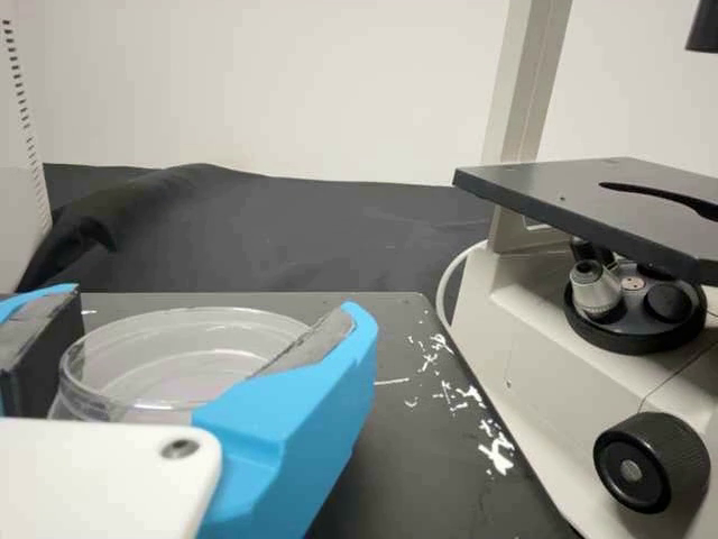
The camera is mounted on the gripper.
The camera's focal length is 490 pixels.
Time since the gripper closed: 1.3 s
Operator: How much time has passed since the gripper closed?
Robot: 1.3 s
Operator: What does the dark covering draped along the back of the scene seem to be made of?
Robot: Black fabric
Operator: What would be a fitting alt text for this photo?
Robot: A blue-jawed gripper holds a clear dish beside a microscope.
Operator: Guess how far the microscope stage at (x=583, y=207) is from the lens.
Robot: 26cm.
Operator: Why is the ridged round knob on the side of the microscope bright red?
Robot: The knob isn't red; it is black.
